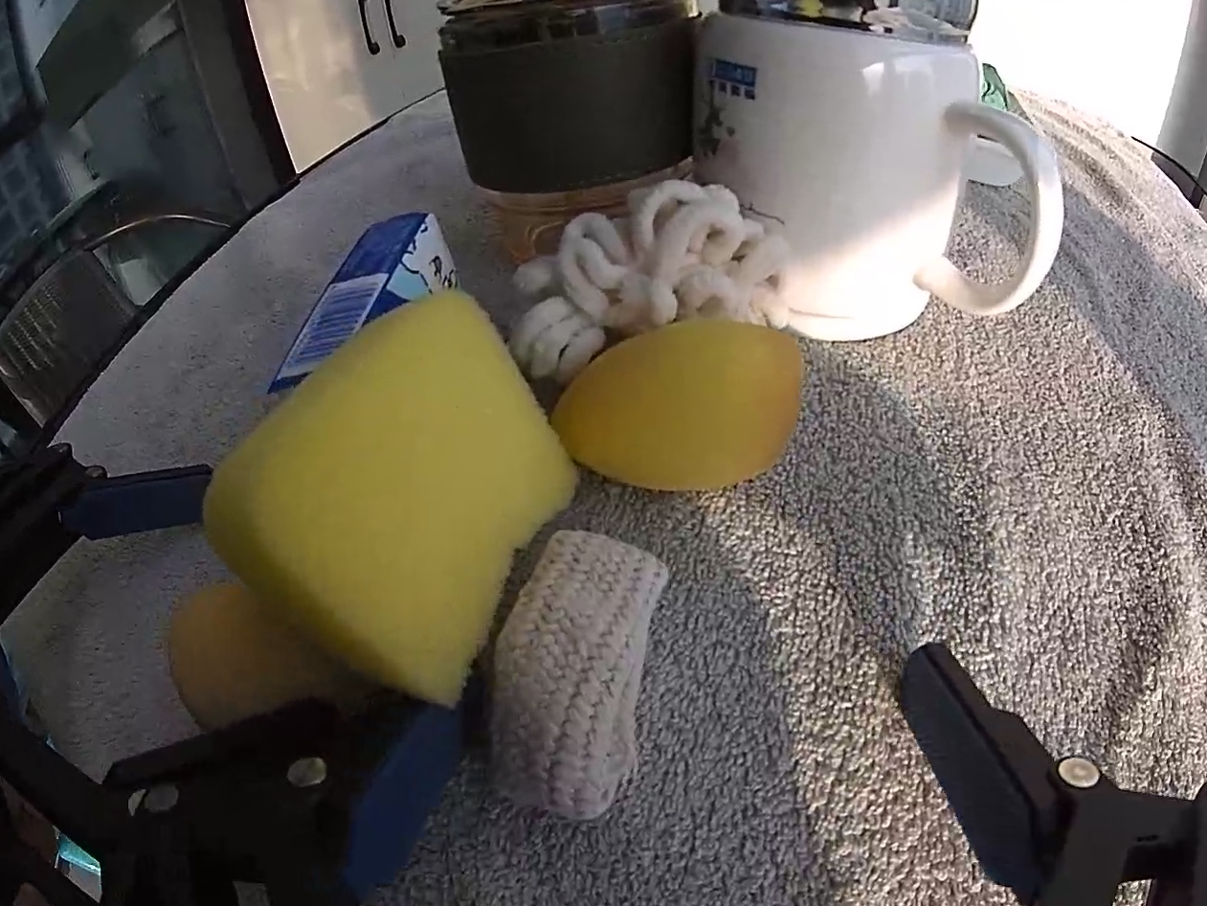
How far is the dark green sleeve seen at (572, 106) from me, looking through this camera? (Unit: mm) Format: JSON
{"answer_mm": 140}

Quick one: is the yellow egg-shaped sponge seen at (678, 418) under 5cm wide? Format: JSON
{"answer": true}

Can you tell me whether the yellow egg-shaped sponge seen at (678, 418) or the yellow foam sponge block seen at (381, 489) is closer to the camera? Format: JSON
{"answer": "yellow foam sponge block"}

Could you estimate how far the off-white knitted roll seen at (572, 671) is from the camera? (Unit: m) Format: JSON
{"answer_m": 0.092}

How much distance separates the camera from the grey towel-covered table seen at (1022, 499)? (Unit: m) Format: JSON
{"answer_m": 0.138}

